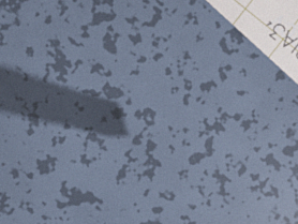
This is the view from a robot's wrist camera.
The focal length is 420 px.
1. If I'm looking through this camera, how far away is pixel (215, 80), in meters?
0.235 m
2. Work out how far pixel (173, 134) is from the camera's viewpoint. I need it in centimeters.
23.2 cm
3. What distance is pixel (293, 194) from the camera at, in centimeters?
22.8 cm
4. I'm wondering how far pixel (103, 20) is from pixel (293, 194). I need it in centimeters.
14.4 cm
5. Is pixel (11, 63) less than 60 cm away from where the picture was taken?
yes
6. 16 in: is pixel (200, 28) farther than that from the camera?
no
